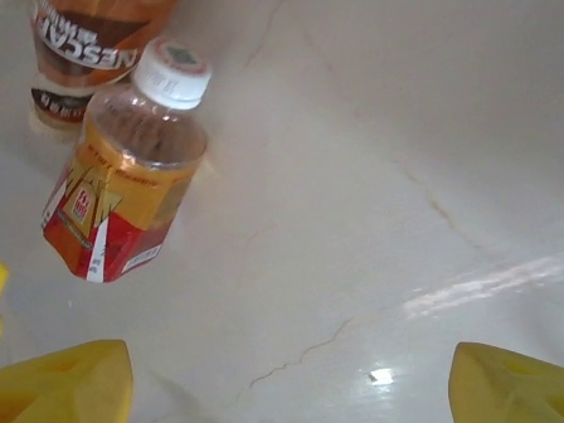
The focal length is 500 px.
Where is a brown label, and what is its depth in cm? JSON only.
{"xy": [111, 1], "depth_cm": 19.2}
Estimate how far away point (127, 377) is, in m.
0.094
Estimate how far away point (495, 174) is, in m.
0.185
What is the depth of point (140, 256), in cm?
27.0
